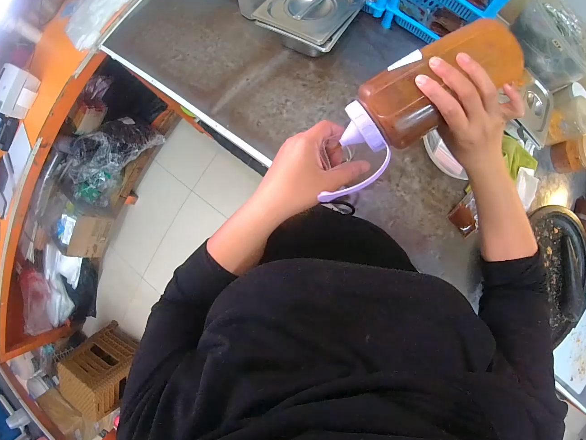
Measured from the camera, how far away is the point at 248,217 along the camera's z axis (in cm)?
30.1

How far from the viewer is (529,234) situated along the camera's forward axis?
26.2cm

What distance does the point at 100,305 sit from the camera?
1407 millimetres

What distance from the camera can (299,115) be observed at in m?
0.53

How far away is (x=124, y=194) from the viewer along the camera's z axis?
128.4 centimetres

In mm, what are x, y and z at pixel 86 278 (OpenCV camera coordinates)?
(-1220, 339, 1278)

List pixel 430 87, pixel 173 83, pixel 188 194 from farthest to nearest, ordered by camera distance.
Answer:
pixel 188 194
pixel 173 83
pixel 430 87

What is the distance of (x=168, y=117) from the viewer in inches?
48.78

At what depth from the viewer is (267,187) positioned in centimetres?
29.6

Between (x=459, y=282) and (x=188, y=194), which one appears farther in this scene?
(x=188, y=194)

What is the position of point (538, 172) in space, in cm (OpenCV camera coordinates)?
(61.2, -12.1, 49.0)

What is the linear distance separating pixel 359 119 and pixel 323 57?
1.180ft

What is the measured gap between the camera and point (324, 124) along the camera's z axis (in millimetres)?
301

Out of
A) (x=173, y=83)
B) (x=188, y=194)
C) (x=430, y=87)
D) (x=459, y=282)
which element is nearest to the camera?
(x=430, y=87)

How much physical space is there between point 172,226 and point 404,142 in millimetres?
1396

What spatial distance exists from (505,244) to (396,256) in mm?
212

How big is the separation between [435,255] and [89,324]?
75.98 inches

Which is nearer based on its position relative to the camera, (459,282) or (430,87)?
(430,87)

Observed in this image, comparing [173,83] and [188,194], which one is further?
[188,194]

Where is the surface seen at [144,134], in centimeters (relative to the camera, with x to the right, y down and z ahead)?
(-70.6, -40.1, 114.0)

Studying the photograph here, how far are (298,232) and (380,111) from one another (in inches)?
12.69

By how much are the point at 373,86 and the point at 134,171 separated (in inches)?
52.91

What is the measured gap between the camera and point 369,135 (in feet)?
0.87
